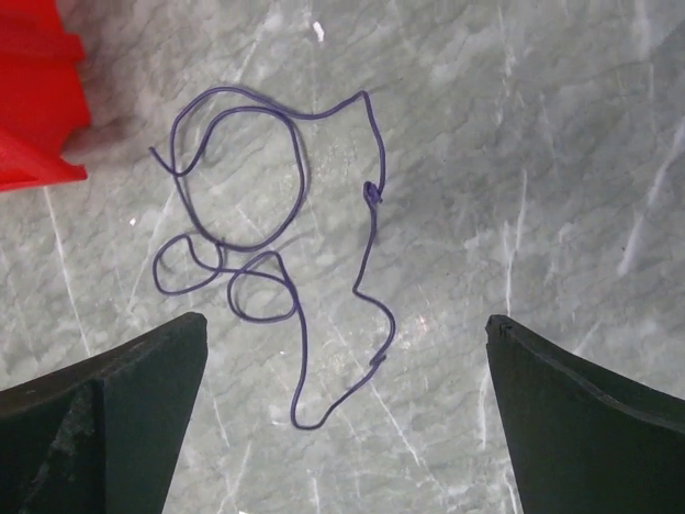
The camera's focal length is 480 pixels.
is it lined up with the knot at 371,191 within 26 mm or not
yes
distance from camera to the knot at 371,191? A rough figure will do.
about 205 mm
